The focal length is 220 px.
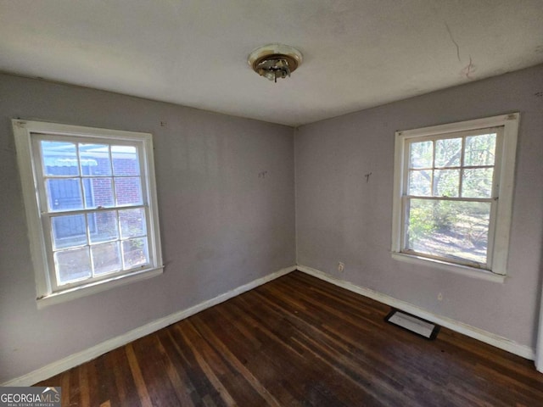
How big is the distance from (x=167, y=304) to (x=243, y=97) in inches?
89.5

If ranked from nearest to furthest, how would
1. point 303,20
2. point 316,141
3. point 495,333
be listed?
point 303,20, point 495,333, point 316,141

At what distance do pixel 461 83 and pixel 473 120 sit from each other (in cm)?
34

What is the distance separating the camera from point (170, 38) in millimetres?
1202

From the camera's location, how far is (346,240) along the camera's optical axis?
9.62 ft

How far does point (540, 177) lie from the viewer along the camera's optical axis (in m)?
1.65

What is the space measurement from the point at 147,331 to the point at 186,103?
233cm

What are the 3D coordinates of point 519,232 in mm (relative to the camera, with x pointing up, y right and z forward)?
(-236, 1999, 1768)

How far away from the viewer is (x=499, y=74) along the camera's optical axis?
1.74 meters

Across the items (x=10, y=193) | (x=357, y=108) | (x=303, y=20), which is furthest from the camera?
(x=357, y=108)

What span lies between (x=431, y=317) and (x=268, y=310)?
171cm

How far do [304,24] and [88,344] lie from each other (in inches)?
113

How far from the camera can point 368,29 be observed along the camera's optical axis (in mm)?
1159

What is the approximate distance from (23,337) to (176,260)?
118 cm

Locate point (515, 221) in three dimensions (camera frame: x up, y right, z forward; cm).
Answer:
(-15, 198, 178)

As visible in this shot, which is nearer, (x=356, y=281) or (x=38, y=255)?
(x=38, y=255)

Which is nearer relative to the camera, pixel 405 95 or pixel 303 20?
pixel 303 20

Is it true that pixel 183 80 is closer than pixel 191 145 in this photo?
Yes

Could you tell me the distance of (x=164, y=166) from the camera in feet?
7.30

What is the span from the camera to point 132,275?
6.86 feet

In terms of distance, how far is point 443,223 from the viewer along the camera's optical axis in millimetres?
2191

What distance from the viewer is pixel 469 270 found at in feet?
6.60

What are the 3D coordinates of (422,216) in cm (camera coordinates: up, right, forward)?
(-14, 160, 232)
